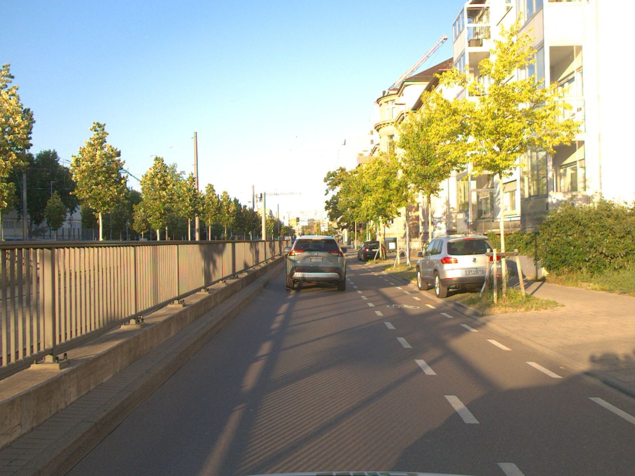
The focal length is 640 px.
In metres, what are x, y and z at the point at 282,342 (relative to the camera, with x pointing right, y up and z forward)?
(-0.53, -1.51, 9.67)

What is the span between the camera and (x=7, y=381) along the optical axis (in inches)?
194

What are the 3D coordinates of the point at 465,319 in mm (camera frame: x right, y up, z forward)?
(2991, -1579, 12919)

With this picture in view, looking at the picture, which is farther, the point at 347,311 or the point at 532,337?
the point at 347,311

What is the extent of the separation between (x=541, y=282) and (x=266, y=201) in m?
13.3

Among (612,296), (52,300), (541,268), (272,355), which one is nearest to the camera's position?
(52,300)

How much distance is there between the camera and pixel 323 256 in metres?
18.7

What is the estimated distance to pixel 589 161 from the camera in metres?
21.1

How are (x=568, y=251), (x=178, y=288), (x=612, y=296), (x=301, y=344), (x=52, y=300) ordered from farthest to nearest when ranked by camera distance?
(x=568, y=251)
(x=612, y=296)
(x=178, y=288)
(x=301, y=344)
(x=52, y=300)

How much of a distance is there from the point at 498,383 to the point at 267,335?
4343 mm

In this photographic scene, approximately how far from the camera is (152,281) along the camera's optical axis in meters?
8.71

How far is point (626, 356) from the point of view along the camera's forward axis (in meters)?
8.23

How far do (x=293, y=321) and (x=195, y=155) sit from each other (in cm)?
4215

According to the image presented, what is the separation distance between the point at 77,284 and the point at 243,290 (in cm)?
1148

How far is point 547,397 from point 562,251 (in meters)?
13.5

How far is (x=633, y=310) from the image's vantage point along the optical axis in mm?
12117

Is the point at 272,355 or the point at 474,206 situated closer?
the point at 272,355

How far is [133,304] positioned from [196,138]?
152 feet

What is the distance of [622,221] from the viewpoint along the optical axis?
58.5ft

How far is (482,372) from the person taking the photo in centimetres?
753

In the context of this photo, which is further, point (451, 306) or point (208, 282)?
point (451, 306)

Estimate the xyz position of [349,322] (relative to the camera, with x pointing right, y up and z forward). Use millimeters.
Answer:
(617, -1529, 12189)

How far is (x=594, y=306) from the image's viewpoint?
1298 cm
